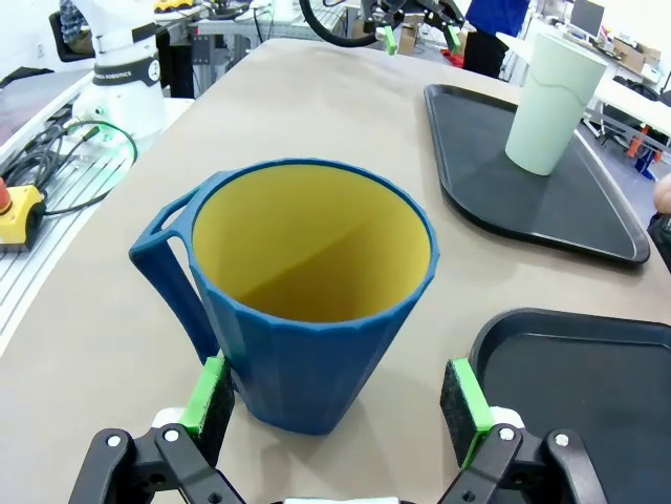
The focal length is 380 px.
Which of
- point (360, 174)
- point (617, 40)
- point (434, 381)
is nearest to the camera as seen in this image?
point (360, 174)

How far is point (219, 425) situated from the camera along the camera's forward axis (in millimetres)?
109

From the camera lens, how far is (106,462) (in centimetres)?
7.0

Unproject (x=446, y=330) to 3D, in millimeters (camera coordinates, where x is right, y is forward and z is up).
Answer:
(73, 243, -47)

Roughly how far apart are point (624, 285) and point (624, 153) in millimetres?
3975

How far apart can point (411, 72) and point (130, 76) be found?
0.477 m

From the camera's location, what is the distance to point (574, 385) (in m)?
0.215

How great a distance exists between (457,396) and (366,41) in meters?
0.661

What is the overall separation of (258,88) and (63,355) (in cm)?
41.0

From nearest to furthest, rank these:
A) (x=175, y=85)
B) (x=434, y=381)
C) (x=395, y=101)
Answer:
(x=434, y=381), (x=395, y=101), (x=175, y=85)

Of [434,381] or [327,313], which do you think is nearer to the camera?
[327,313]

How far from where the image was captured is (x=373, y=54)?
0.644 metres

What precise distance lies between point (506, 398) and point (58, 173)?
0.696m

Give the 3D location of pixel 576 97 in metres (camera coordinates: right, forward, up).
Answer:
(0.255, 0.319, 0.173)

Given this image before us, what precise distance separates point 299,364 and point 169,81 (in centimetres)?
229.0

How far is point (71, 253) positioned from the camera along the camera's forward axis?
246 millimetres

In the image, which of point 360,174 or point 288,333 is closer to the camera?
point 288,333

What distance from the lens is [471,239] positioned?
31.0 cm

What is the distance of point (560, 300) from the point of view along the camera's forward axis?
0.273 meters

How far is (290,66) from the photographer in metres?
0.545

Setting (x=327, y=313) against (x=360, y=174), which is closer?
(x=360, y=174)

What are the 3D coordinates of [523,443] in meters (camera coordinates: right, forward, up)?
(0.051, 0.086, -0.050)

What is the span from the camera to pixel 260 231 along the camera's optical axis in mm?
152
